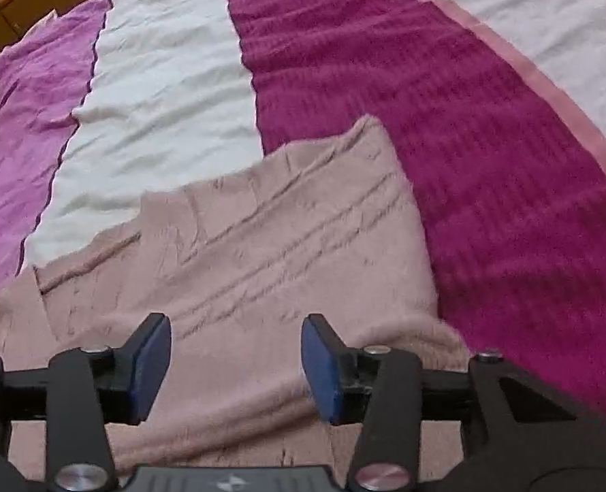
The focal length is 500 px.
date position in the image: Not in view
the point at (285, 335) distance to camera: 23.8 cm
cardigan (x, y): (269, 257)
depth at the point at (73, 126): 71.7 cm
